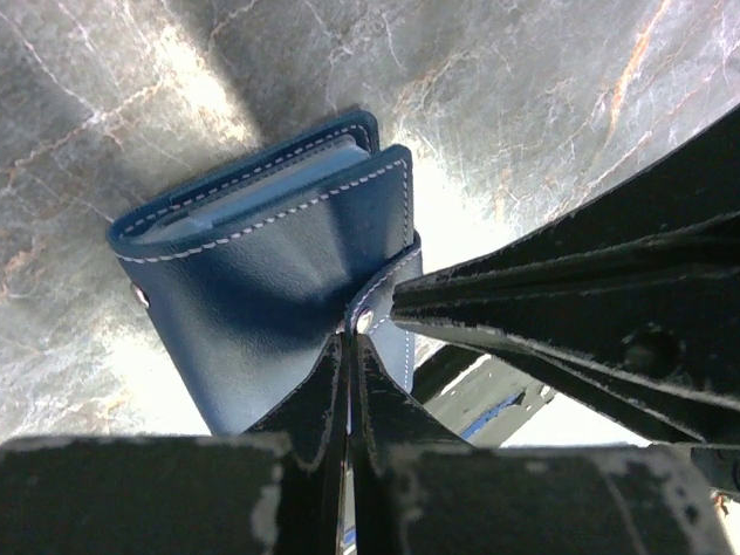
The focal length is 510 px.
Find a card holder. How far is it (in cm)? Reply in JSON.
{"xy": [267, 254], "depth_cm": 11.9}
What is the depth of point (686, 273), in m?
0.08
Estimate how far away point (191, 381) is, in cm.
13.1
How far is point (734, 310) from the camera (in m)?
0.07
